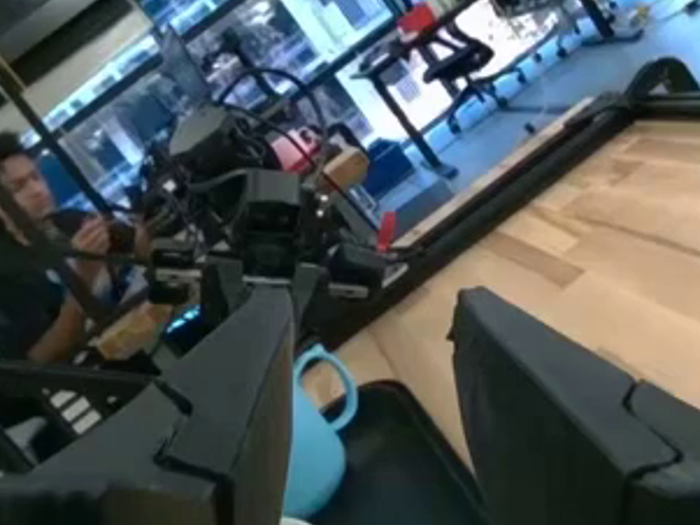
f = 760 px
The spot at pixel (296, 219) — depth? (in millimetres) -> 591 mm
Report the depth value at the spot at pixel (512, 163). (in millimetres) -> 858 mm
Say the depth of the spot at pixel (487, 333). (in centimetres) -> 9.3 cm
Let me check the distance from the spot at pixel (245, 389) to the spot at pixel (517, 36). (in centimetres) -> 432.1 cm
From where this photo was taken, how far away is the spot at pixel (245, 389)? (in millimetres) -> 75 mm
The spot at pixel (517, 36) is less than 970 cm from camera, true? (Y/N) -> Y
